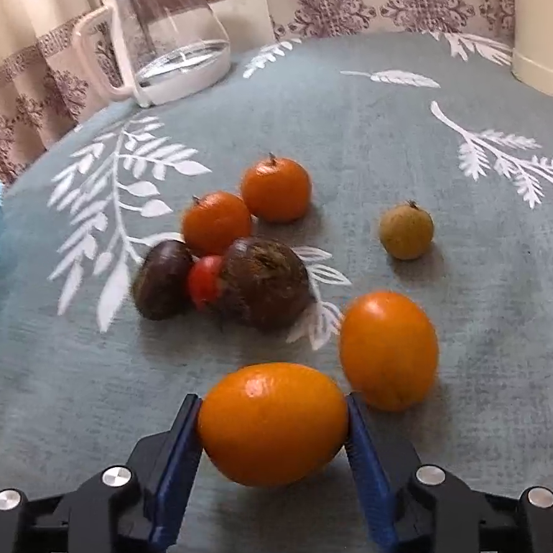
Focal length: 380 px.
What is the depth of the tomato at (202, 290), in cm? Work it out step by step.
Physical size ~ 2.6 cm
Edges: (201, 310), (206, 255)
Size in pixels = sqrt((206 - 201)**2 + (310 - 255)**2) = 55 px
Depth = focal length * physical size / size in pixels = 380 * 2.6 / 55 = 18.0 cm
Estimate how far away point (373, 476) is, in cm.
7.9
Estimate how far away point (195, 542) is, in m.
0.12
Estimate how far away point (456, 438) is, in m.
0.12
